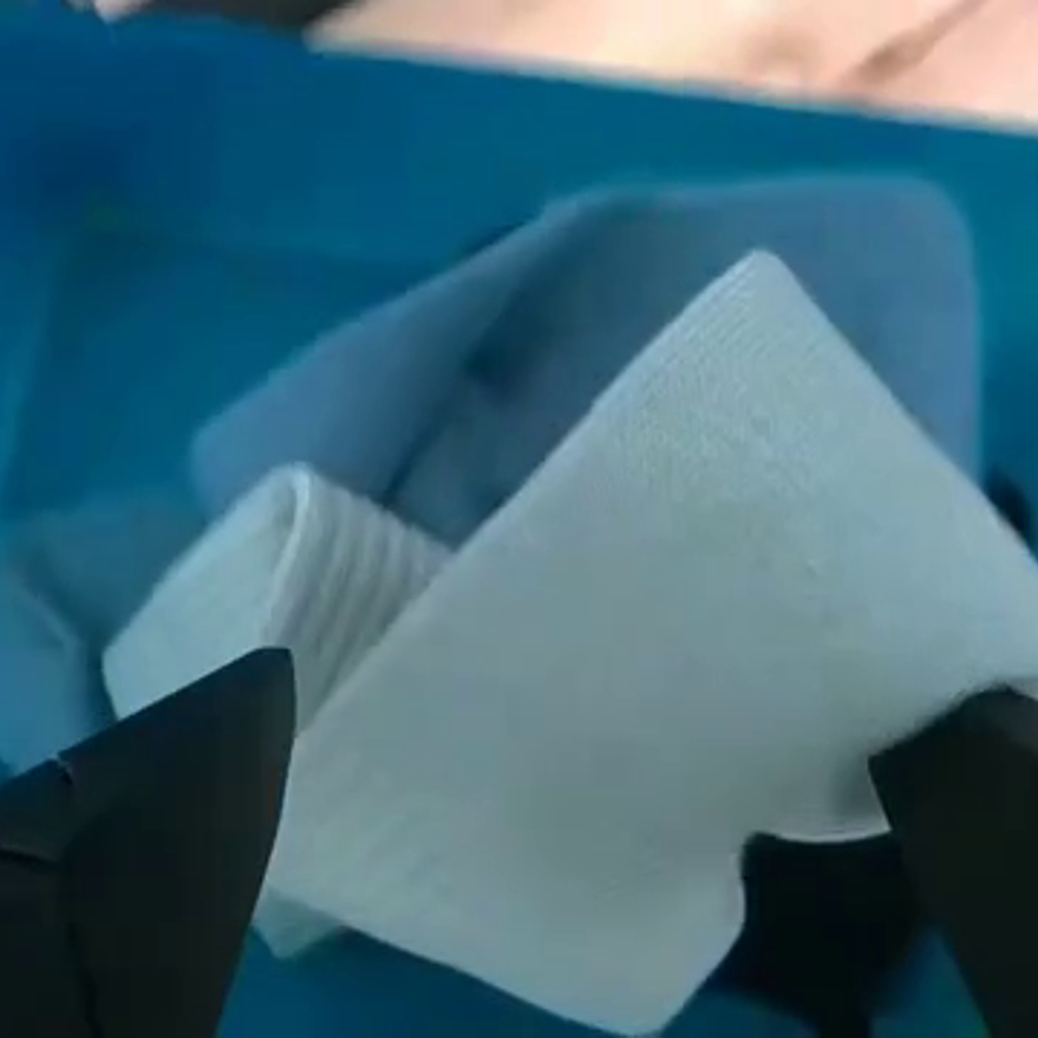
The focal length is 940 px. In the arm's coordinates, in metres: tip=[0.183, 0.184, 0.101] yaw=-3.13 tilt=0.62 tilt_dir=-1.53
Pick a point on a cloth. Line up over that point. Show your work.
Cloth: at (791, 635)
Where the gripper would land: (591, 691)
Error right in the picture ≈ 0.018 m
Error up in the picture ≈ 0.004 m
Picture right, in the arm's axes = (cos(yaw), sin(yaw)) = (cos(-3.13), sin(-3.13)) = (-1.000, -0.012)
Picture up, in the arm's axes = (-sin(yaw), cos(yaw)) = (0.012, -1.000)
Move = error right × picture right + error up × picture up = 0.018 × (-1.000, -0.012) + 0.004 × (0.012, -1.000) = (-0.018, -0.004) m
Goal = tip + move = (0.183, 0.184) + (-0.018, -0.004) = (0.165, 0.180) m
Length of the move = √((-0.018)² + (-0.004)²) = 0.018 m
Lined up before the move (within 0.02 m)? 0.018 < 0.02, so yes
